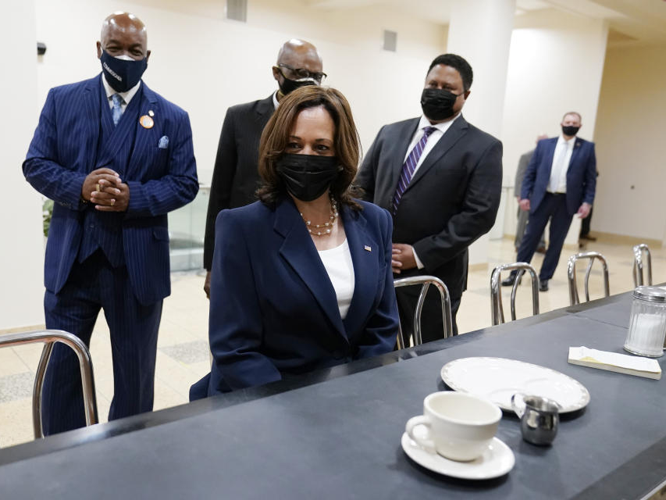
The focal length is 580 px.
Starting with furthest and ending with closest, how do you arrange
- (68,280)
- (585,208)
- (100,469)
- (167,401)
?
(585,208) → (167,401) → (68,280) → (100,469)

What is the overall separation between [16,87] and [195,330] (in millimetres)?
1842

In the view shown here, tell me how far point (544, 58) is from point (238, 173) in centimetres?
767

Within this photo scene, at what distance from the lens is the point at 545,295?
556 cm

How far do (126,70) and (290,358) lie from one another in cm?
120

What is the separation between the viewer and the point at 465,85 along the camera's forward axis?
2400 mm

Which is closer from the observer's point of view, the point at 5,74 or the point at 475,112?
the point at 5,74

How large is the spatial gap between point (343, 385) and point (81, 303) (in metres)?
1.21

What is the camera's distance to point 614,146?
9.80m

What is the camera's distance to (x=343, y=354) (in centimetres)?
151

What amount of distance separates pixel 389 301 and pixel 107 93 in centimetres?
126

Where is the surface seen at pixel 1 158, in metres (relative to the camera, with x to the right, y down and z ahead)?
(-1.96, -0.54, 3.45)

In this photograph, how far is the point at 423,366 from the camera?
4.36 ft

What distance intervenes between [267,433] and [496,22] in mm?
6015

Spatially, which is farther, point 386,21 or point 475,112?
point 386,21

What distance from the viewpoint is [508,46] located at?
6.22 m

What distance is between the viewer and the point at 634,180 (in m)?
9.59

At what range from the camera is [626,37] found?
890 centimetres

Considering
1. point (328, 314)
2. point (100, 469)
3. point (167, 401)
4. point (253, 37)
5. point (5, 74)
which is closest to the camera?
point (100, 469)

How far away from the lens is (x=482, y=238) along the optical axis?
6.34 meters

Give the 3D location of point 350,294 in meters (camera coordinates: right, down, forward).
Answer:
(0.05, 0.12, 1.53)

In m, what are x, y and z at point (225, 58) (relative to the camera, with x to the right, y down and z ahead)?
(-1.31, -2.33, 7.04)

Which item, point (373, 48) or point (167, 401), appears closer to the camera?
point (167, 401)
